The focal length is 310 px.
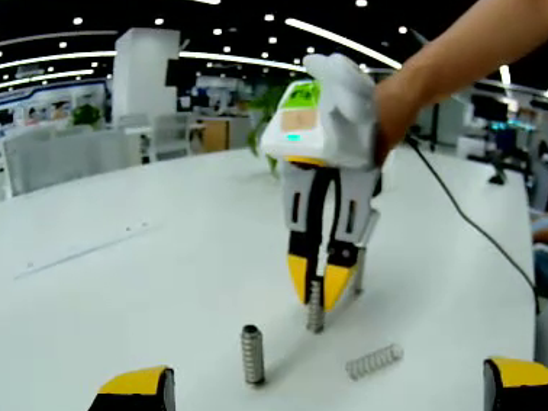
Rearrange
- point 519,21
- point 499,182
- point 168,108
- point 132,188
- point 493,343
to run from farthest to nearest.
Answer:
point 168,108 > point 499,182 > point 132,188 > point 493,343 > point 519,21

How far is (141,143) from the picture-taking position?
3.025 m

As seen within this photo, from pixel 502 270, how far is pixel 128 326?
509 mm

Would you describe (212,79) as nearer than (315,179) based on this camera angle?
No

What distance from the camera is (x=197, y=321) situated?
293mm

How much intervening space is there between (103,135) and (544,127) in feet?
19.300

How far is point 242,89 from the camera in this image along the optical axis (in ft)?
19.675

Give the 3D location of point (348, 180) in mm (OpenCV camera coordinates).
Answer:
(59, -20, 240)

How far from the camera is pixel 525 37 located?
188mm

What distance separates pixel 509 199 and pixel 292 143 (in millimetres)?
926

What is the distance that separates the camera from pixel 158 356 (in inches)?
9.49

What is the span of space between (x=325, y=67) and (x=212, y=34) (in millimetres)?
6360

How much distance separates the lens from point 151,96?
4892 mm

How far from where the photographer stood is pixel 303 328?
0.283 metres

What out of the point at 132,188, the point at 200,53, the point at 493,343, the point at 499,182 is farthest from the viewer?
the point at 200,53

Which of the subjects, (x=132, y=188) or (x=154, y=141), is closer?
(x=132, y=188)

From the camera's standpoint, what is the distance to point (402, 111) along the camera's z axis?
0.238 m

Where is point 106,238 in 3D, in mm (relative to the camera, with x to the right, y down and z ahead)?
(-292, 52, 474)

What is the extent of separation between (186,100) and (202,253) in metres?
5.641

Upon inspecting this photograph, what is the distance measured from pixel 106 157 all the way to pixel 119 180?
0.215 metres

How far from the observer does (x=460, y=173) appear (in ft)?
3.623

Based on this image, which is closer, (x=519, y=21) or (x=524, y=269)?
(x=519, y=21)

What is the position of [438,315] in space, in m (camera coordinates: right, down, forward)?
(0.178, 0.121, 0.287)
